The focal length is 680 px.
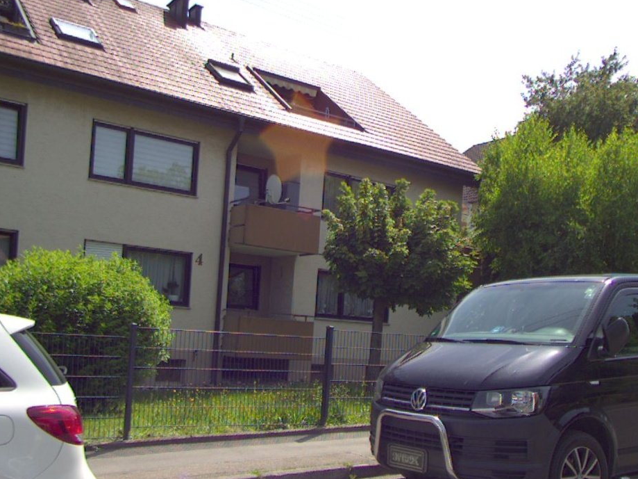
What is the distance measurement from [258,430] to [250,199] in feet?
40.0

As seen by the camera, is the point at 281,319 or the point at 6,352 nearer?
the point at 6,352

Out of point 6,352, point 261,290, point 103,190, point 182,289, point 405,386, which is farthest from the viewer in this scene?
point 261,290

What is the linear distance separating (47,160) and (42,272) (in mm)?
5451

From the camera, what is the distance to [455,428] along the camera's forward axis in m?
5.21

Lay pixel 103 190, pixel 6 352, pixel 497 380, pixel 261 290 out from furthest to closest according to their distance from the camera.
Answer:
pixel 261 290, pixel 103 190, pixel 497 380, pixel 6 352

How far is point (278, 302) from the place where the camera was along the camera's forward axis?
18.8 m

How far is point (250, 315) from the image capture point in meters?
16.6

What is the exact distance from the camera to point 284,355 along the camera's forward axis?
1716cm

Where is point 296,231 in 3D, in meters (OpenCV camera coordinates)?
(-0.59, -0.18, 17.52)

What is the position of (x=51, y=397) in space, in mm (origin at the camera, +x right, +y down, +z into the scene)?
(-1437, 808, 3524)

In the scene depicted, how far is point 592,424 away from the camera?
18.1 ft

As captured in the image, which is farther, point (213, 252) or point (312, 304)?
point (312, 304)

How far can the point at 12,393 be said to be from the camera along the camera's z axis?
3359 mm

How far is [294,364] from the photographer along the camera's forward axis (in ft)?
60.2

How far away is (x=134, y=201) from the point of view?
15932 mm

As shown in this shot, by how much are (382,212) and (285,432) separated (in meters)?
6.74

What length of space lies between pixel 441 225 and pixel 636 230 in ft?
24.0

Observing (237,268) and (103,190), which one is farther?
(237,268)

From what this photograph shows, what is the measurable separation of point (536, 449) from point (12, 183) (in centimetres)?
1272

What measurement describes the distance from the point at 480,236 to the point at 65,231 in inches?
496

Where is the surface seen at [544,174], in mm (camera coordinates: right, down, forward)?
(6102, -1632, 19398)

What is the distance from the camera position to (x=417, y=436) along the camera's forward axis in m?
5.43
